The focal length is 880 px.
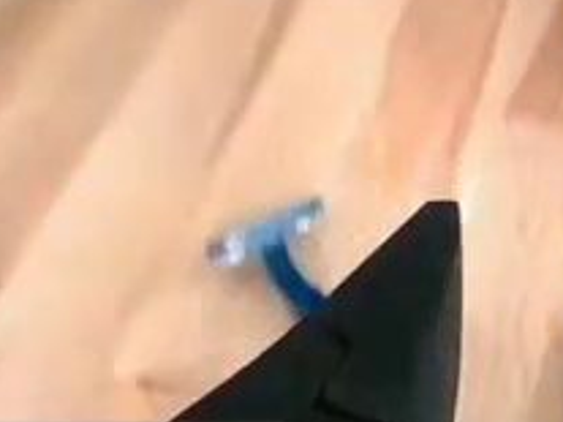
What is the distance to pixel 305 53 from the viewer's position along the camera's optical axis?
1.208ft

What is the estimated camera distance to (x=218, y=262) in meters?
0.311

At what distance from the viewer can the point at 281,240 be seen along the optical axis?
1.011ft

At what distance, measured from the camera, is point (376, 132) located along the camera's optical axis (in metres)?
0.341

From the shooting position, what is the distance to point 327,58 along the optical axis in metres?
0.365

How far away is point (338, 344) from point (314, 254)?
0.238m

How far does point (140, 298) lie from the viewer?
306mm

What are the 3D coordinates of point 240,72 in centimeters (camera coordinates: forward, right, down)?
(36.4, -1.5, -5.6)

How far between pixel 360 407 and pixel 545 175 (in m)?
0.278

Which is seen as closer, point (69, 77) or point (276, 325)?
point (276, 325)

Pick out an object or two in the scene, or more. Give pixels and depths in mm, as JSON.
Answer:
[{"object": "blue razor", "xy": [276, 246], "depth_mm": 308}]

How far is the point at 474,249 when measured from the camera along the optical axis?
0.306 metres

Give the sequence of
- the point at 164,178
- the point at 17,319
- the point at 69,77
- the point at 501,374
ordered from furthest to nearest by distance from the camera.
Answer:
the point at 69,77 → the point at 164,178 → the point at 17,319 → the point at 501,374

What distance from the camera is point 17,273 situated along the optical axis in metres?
0.315

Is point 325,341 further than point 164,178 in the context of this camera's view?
No

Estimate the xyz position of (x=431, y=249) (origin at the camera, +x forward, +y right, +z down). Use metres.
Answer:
(0.090, 0.015, 0.004)

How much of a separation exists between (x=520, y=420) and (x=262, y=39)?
0.189 m

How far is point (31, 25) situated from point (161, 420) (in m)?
0.187
